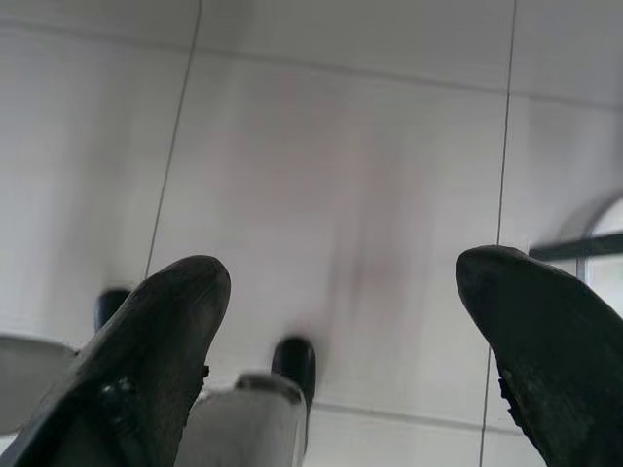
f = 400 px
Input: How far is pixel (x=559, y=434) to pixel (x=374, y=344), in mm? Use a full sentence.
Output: Going straight from pixel (x=559, y=434) to pixel (x=374, y=344) covers 575 millimetres.
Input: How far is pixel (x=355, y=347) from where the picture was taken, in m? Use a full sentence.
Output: Pixel (x=355, y=347) is at a depth of 0.617 metres.
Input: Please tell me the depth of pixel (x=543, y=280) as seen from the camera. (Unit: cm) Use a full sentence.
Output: The depth of pixel (x=543, y=280) is 7.4 centimetres.
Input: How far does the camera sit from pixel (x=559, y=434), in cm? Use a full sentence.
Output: The camera is separated from pixel (x=559, y=434) by 6.6 centimetres.
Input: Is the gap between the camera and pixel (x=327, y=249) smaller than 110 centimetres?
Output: Yep.
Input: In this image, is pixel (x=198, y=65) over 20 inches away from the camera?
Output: Yep.
